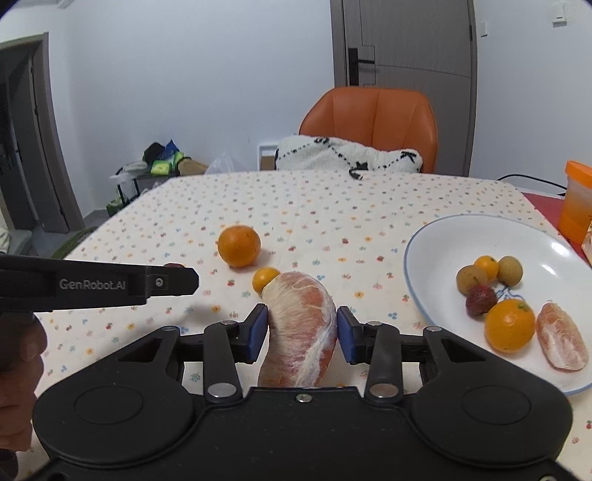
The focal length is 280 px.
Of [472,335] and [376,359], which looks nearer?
[376,359]

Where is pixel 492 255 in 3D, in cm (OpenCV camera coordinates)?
(18.7, 1.1, 22.9)

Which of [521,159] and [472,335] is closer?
[472,335]

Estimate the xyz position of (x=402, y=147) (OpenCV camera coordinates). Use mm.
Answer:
(309, -308, 799)

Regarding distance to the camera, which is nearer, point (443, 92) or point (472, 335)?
point (472, 335)

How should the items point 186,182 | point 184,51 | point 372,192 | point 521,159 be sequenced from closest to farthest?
point 372,192 → point 186,182 → point 521,159 → point 184,51

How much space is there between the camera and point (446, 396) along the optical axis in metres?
0.050

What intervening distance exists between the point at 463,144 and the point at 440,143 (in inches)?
6.47

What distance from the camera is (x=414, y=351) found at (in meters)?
0.085

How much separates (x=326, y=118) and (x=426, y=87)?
0.926 meters

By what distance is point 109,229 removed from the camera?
35.7cm

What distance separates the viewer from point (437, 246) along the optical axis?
0.227 meters

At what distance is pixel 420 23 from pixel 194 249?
171.5 centimetres

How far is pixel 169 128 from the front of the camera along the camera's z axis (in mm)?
1668

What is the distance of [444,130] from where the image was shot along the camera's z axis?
1.445 metres

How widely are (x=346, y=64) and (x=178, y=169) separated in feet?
4.031

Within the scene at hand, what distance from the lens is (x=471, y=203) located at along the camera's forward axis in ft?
1.180

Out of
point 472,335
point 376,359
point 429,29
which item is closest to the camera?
point 376,359

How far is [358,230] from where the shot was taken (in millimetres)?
305

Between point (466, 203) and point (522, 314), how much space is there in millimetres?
265

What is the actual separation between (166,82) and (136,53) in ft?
1.294

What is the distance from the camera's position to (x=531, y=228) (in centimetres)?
21.7

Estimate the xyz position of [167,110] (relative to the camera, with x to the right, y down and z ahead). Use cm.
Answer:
(-95.7, -93.7, 159.3)
